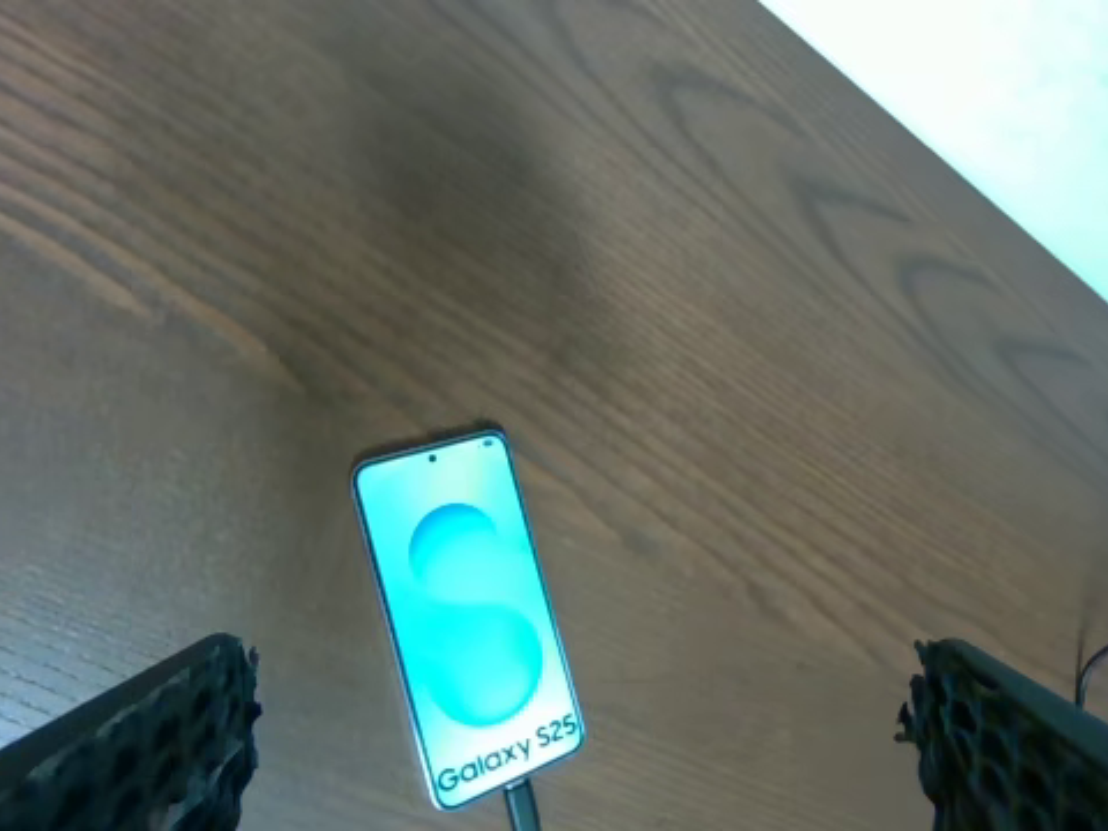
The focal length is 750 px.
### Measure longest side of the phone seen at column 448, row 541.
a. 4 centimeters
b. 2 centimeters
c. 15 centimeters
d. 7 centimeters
c

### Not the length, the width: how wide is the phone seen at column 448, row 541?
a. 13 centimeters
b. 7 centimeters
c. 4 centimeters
b

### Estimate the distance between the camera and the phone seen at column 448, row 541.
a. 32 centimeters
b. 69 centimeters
a

